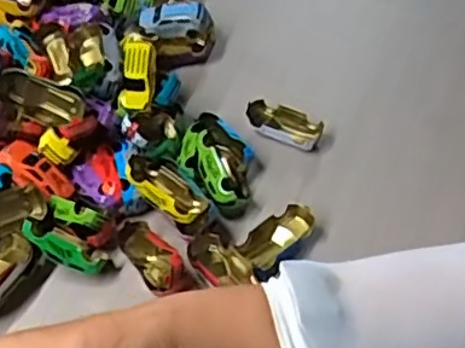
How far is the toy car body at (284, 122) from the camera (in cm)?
57.7
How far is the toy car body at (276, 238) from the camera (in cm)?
51.5
